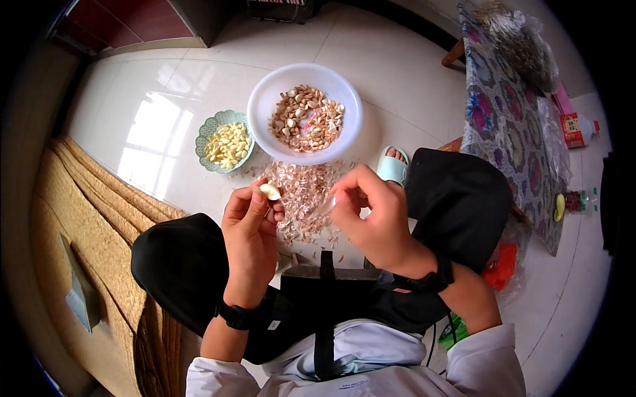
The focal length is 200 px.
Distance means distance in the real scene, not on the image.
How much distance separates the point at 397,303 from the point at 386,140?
0.530 metres

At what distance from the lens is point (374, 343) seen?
0.254 meters

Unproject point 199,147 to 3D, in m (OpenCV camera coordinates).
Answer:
(-0.359, -0.187, 0.594)

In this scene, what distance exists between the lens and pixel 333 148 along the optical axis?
22.84 inches

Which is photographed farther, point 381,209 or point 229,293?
point 229,293

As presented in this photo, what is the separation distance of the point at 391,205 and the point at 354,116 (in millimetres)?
493

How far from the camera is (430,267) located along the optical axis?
17.6 cm

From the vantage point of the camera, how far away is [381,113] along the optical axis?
2.053 ft

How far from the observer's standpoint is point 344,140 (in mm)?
568

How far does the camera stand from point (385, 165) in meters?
0.596

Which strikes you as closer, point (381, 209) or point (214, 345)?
point (381, 209)

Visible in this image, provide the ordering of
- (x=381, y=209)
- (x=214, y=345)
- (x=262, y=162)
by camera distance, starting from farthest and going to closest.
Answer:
(x=262, y=162)
(x=214, y=345)
(x=381, y=209)

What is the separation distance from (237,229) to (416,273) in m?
0.191

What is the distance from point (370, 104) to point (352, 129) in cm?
16.3

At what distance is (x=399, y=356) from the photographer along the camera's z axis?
23.6 centimetres

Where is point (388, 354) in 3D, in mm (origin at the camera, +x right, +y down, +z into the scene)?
(133, 244, 242)

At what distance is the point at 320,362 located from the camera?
0.817 ft

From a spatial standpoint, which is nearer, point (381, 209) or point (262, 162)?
point (381, 209)

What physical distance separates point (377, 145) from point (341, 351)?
599mm

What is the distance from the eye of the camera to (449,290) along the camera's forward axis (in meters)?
0.185

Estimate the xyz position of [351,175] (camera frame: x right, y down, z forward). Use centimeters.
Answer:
(3.8, -2.4, 17.2)

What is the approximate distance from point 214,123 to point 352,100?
457 mm

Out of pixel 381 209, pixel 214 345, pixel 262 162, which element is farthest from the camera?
pixel 262 162
